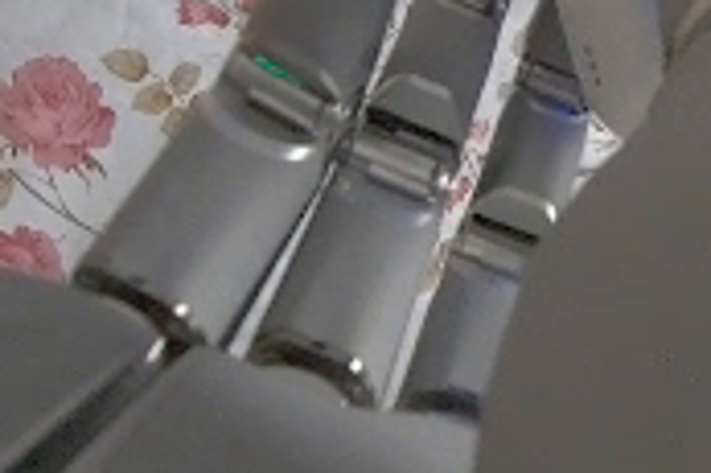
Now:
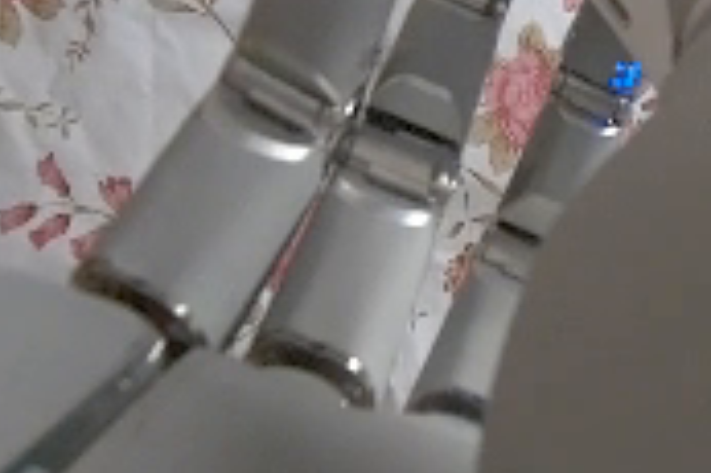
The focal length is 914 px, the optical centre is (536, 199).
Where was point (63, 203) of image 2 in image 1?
out of view
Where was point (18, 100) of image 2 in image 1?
hidden
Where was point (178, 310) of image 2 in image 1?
on the gripper
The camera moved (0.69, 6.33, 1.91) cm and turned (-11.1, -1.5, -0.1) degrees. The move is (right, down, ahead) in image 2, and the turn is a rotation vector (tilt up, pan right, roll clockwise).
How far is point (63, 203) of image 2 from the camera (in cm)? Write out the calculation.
Same point in image 1: out of view, so can't triangulate
Depth by eye ≈ 55.7 cm
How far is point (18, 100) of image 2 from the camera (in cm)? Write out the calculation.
Same point in image 1: hidden, so can't triangulate
Depth by eye ≈ 54.2 cm
